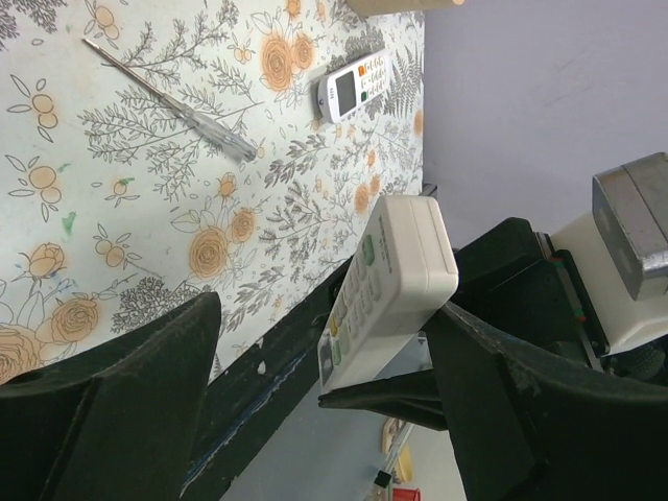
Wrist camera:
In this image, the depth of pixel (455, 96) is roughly 67.8 centimetres.
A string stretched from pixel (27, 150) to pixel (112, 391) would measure 18.4 centimetres.
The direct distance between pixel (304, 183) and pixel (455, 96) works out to 40.5 centimetres.
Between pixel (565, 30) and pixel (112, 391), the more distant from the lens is pixel (565, 30).
